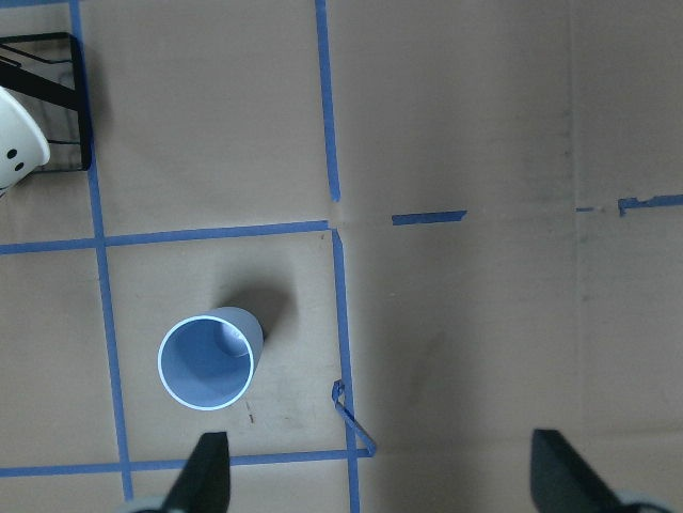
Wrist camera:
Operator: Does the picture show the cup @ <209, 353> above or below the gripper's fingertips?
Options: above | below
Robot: above
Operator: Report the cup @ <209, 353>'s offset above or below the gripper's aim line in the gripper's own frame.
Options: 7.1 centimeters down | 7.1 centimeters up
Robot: 7.1 centimeters down
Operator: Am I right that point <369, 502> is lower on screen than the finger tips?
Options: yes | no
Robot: yes
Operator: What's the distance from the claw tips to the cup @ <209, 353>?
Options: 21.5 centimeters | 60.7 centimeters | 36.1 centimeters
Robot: 36.1 centimeters
